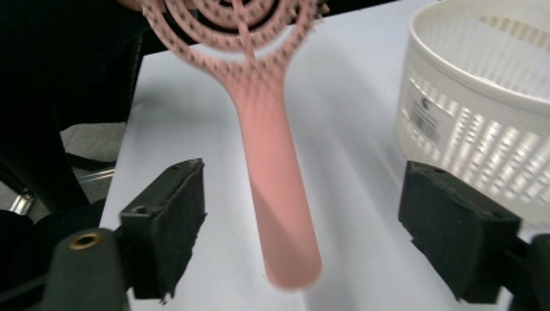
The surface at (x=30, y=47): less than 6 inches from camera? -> No.
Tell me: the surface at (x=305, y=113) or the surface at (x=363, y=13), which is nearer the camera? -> The surface at (x=305, y=113).
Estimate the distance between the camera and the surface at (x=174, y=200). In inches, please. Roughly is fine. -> Approximately 3 inches.
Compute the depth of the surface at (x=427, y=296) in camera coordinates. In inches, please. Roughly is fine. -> Approximately 7 inches.
